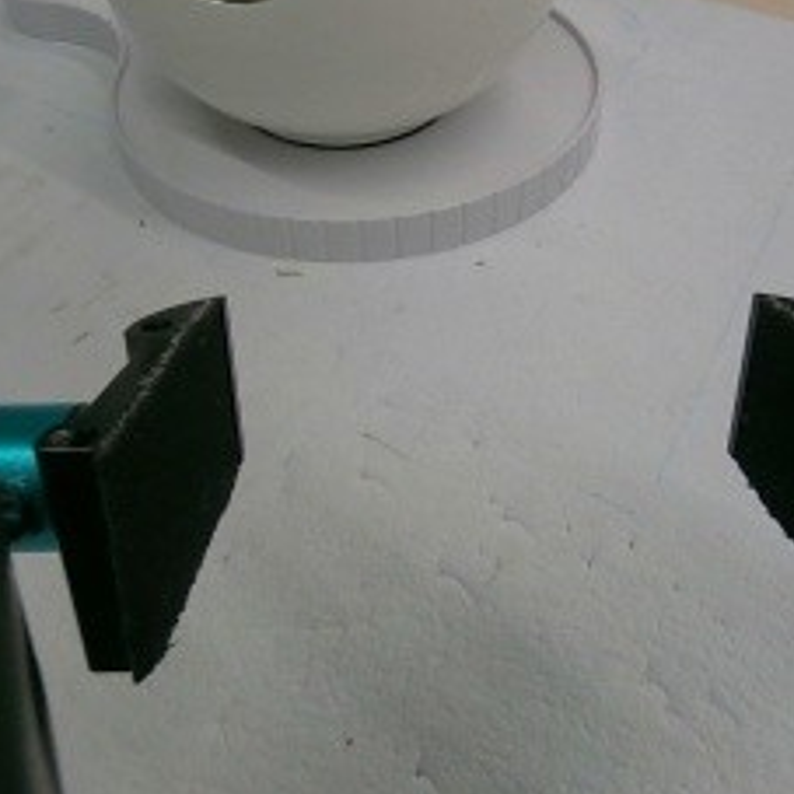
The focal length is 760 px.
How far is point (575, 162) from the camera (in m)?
0.239
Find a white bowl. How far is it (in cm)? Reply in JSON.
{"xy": [337, 57], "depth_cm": 18.2}
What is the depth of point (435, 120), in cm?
24.1
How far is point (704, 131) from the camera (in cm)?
26.0
